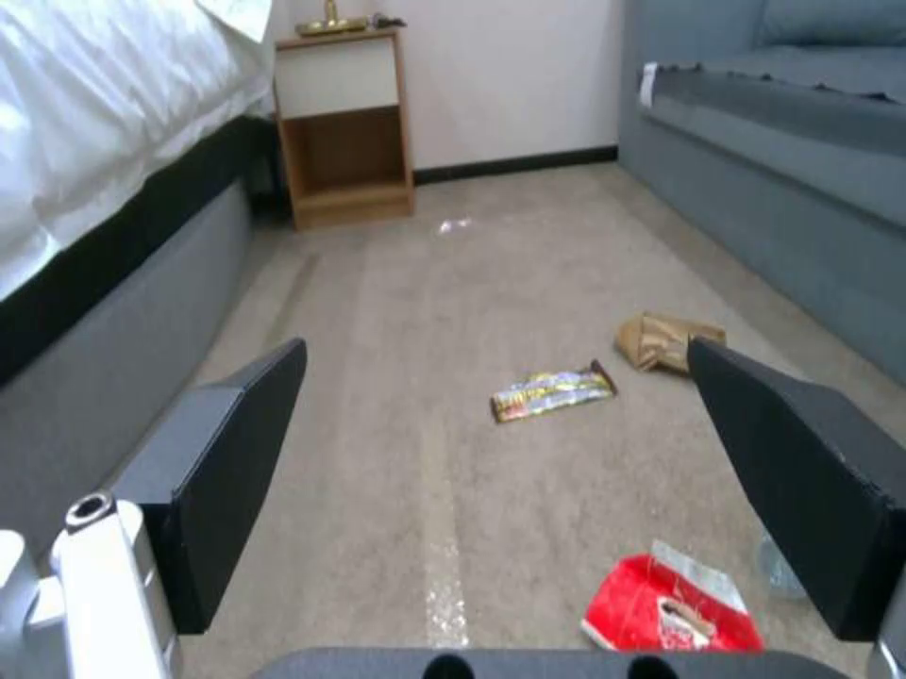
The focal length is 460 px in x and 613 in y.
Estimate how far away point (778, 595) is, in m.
0.48
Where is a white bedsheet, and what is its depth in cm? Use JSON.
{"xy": [114, 86], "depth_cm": 68.9}
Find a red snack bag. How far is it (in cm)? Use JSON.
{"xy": [659, 602], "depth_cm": 44.0}
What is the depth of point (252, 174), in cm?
164.7
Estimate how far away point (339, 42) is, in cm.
134.7
